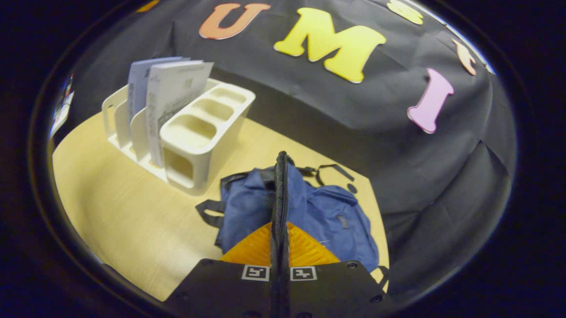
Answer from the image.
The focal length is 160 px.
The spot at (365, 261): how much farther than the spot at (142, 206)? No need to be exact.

around 2 inches

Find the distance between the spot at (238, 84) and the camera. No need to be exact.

around 24 inches

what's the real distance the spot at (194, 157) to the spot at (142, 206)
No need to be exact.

around 8 inches

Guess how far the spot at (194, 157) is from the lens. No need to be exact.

around 9 inches

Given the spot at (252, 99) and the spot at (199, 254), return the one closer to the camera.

the spot at (199, 254)

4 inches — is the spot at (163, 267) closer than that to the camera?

no

